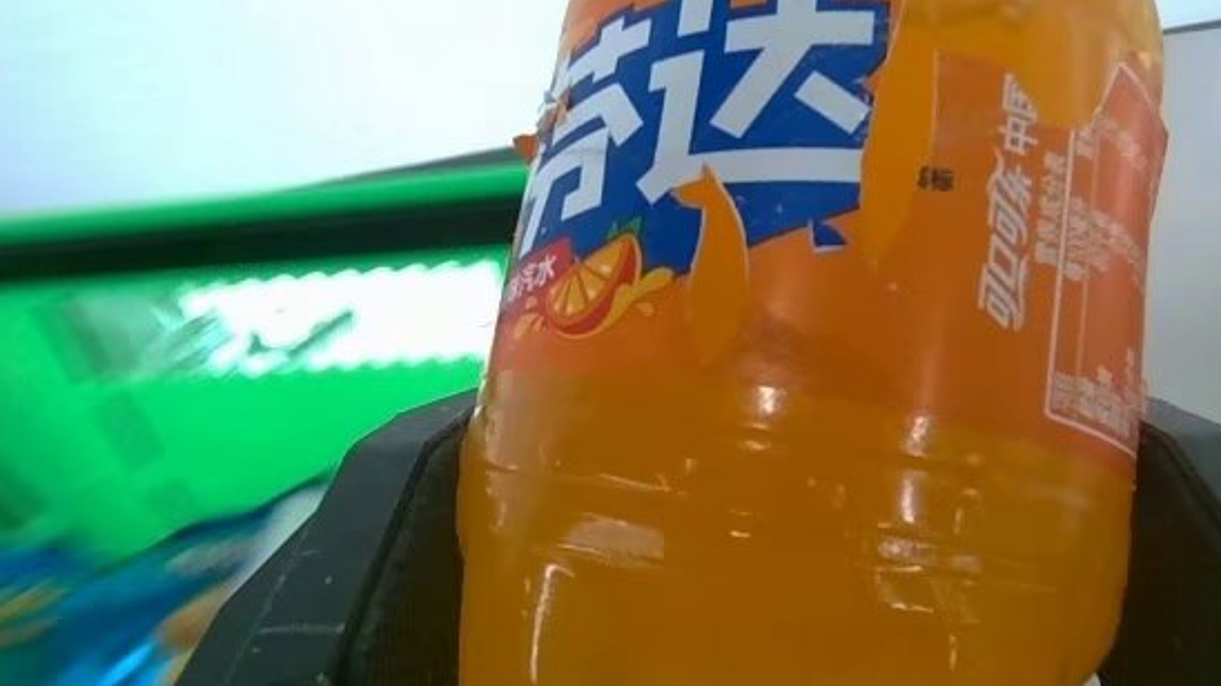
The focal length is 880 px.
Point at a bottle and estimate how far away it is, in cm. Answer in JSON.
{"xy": [801, 446], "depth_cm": 6.2}
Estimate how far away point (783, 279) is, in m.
0.064
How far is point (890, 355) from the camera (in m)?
0.063
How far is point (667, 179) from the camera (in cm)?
6.9
